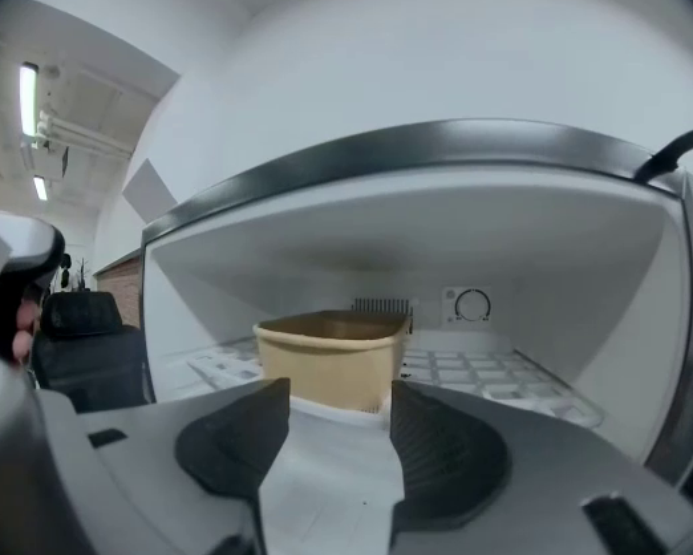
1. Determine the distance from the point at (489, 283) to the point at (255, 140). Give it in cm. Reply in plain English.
Going straight from the point at (489, 283) to the point at (255, 140) covers 64.2 centimetres.
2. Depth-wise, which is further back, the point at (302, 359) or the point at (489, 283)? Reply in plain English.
From the camera's viewpoint, the farther of the point at (302, 359) and the point at (489, 283) is the point at (489, 283).
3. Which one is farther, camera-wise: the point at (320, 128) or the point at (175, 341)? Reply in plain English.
Of the two, the point at (320, 128) and the point at (175, 341), the farther is the point at (320, 128).
